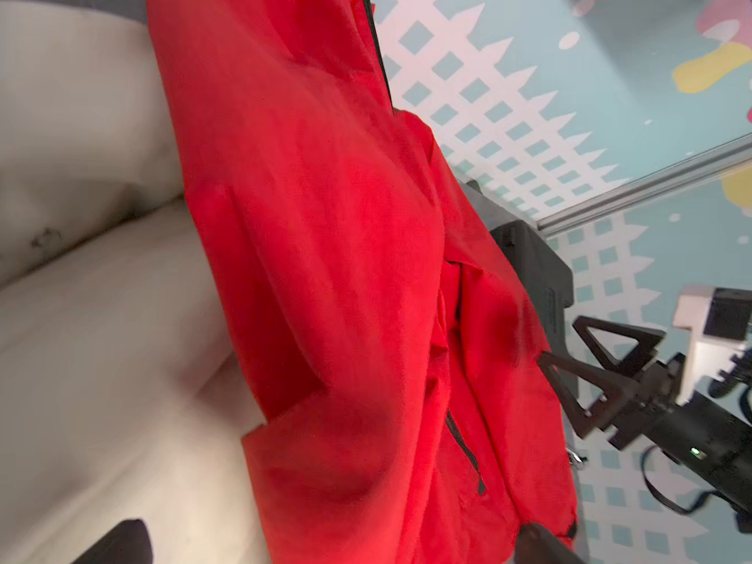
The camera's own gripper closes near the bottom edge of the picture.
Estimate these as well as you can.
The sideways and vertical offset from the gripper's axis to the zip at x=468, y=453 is 17.5 cm right and 25.5 cm down.
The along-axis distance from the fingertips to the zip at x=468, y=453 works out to 29.5 cm.
